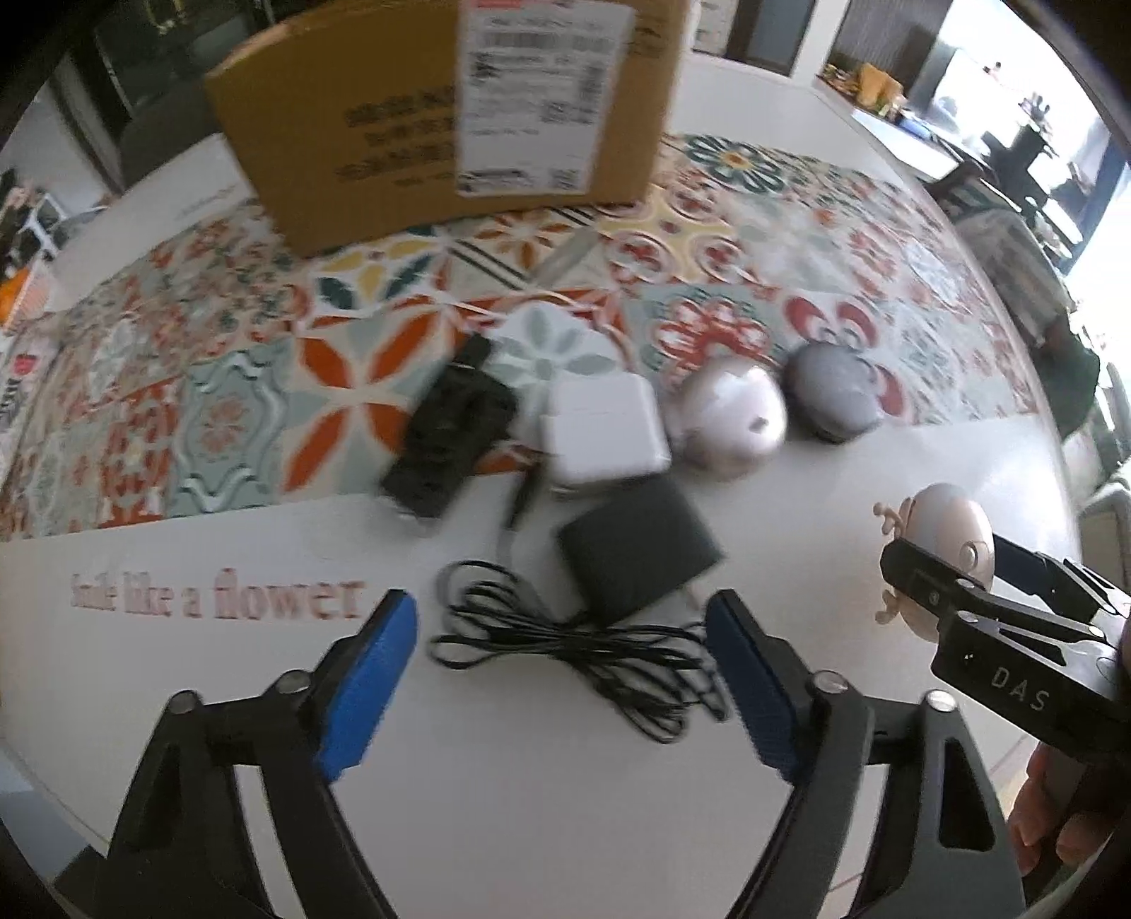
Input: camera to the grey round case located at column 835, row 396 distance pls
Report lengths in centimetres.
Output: I'd say 17.5 centimetres.
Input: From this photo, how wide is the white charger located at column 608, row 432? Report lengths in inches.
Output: 1.8 inches
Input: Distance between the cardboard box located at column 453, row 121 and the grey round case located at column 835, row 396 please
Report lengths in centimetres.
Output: Close to 23.3 centimetres.
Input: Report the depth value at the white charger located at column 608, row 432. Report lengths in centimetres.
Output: Maybe 16.3 centimetres.
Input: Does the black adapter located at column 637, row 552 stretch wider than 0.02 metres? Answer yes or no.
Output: Yes
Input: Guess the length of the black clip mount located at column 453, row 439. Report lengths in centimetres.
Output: 6.6 centimetres.
